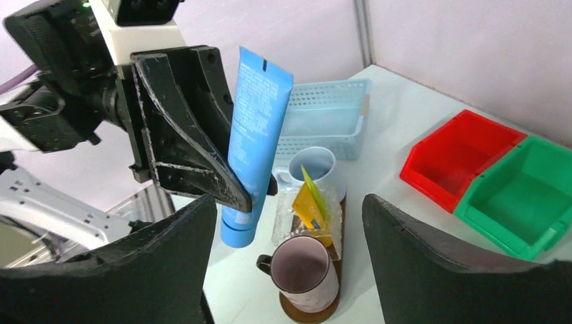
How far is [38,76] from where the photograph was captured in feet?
0.85

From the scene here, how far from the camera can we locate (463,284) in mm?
61

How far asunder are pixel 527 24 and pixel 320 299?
1.885ft

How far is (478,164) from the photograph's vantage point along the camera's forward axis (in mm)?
572

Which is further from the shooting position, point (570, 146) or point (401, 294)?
point (570, 146)

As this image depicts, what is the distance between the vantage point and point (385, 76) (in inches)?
34.21

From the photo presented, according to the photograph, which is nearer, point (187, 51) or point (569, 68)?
point (187, 51)

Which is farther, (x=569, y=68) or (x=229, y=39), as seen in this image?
(x=229, y=39)

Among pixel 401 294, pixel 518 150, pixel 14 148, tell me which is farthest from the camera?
pixel 518 150

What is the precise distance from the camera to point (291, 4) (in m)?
0.79

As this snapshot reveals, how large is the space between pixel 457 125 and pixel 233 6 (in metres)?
0.56

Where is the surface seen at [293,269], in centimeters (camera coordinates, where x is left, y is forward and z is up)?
(-1.1, 47.1, -16.5)

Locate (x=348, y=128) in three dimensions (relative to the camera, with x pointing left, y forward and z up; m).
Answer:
(-0.154, 0.762, 0.083)

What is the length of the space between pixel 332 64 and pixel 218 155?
81.3 cm

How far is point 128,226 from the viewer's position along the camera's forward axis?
538mm

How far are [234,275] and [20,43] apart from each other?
0.47m

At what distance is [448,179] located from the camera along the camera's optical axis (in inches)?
22.52

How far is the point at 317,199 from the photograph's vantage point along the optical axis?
469 millimetres

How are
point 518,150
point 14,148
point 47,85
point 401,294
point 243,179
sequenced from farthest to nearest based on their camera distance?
point 518,150 > point 14,148 > point 47,85 > point 243,179 > point 401,294

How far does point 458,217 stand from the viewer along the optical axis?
0.49m

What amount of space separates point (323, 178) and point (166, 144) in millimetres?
342

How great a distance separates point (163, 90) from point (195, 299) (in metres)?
0.14

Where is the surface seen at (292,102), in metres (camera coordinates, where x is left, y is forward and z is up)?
(-0.019, 0.881, 0.171)
